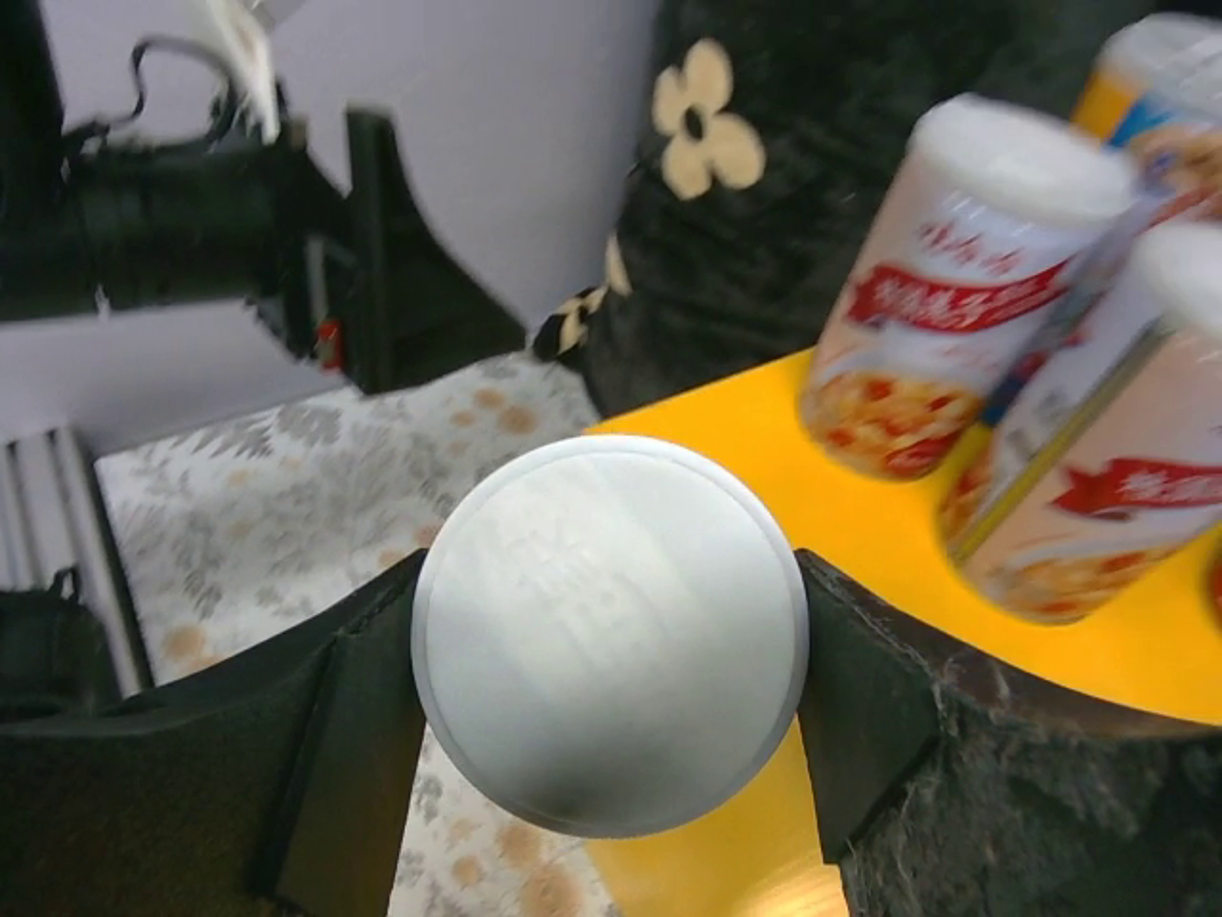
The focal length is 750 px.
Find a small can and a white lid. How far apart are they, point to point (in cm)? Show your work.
Small can: pixel (999, 201), depth ≈ 20.5 cm
White lid: pixel (613, 644), depth ≈ 11.9 cm
Difference across the image ≈ 14.7 cm
Depth difference = 20.5 − 11.9 = 8.6 cm
Distance = √(difference across the image² + depth difference²) = √(14.7² + 8.6²) = 17.0 cm
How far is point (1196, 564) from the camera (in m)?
0.288
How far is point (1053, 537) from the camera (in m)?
0.231
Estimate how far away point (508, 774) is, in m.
0.117
